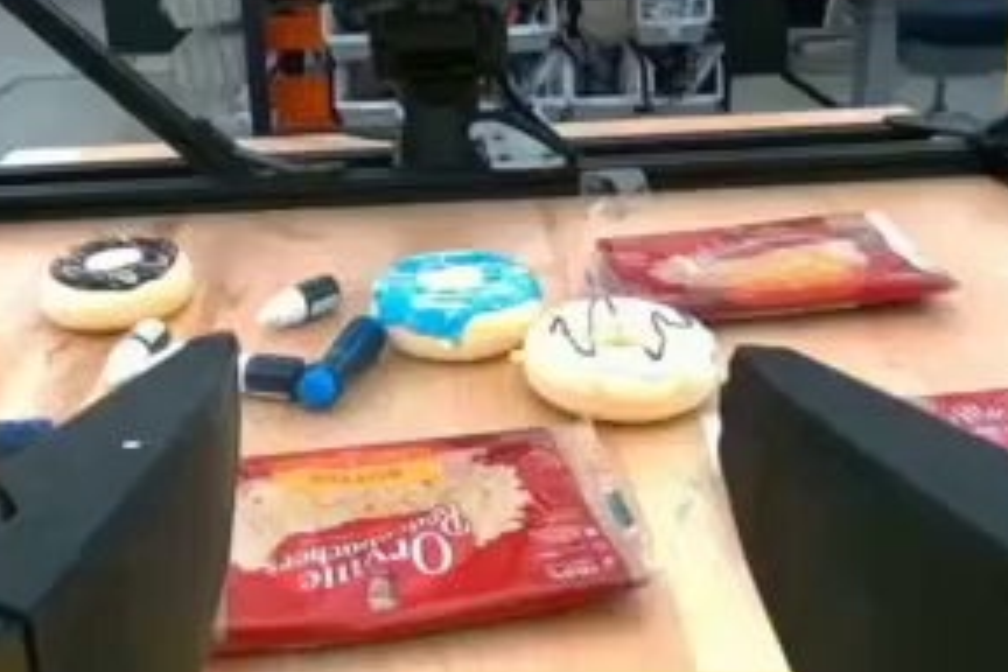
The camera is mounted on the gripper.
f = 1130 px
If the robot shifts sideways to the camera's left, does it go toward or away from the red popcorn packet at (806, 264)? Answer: Away from
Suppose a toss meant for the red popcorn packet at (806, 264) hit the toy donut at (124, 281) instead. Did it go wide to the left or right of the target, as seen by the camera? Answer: Left
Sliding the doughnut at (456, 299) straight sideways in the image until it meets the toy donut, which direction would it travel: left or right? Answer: Left
